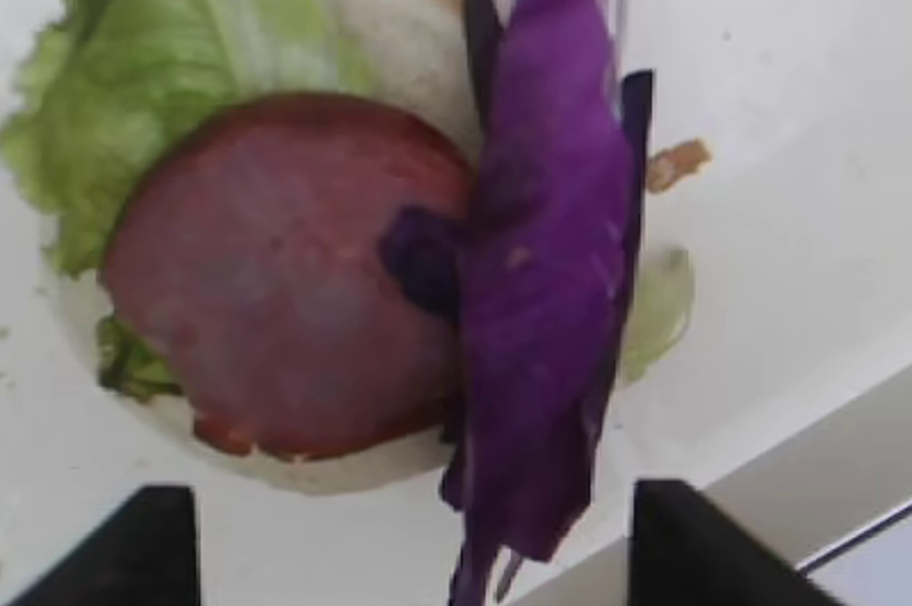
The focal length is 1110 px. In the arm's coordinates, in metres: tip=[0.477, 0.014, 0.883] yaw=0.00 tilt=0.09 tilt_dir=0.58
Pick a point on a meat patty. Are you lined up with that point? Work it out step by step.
Meat patty: pixel (283, 267)
Going straight down, the gripper lands at: (382, 373)
Error right in the picture ≈ -0.014 m
Error up in the picture ≈ 0.018 m
Picture right, in the arm's axes = (cos(yaw), sin(yaw)) = (cos(0.00), sin(0.00)) = (1.000, 0.000)
Picture up, in the arm's axes = (-sin(yaw), cos(yaw)) = (0.000, 1.000)
Move = error right × picture right + error up × picture up = -0.014 × (1.000, 0.000) + 0.018 × (0.000, 1.000) = (-0.014, 0.018) m
Goal = tip + move = (0.477, 0.014) + (-0.014, 0.018) = (0.463, 0.032) m
Length of the move = √((-0.014)² + 0.018²) = 0.023 m
Lined up (within 0.02 m)? 0.023 ≥ 0.02, so no
